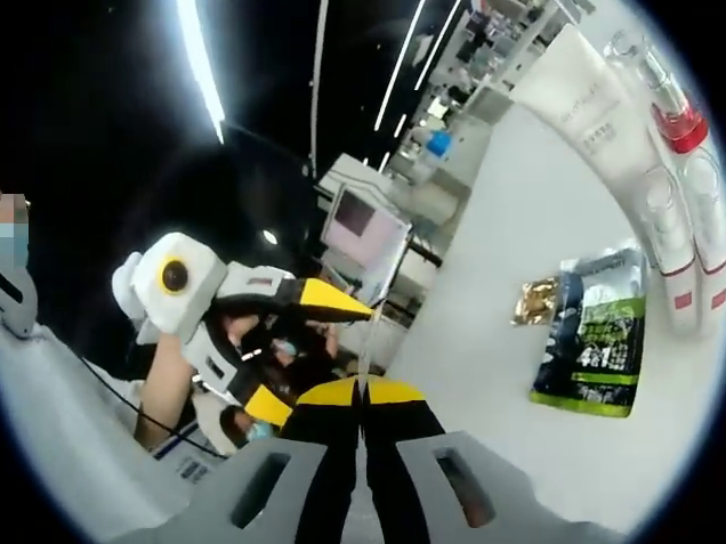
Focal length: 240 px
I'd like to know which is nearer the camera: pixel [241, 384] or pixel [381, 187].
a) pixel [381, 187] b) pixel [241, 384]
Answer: b
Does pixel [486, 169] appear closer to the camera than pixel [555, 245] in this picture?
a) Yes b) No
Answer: b
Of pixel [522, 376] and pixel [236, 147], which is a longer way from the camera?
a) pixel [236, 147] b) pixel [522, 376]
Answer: a
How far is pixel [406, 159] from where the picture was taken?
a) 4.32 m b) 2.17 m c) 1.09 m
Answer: a
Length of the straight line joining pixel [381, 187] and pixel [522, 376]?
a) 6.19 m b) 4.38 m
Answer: b
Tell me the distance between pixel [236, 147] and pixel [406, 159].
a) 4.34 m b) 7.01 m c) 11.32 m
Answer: a
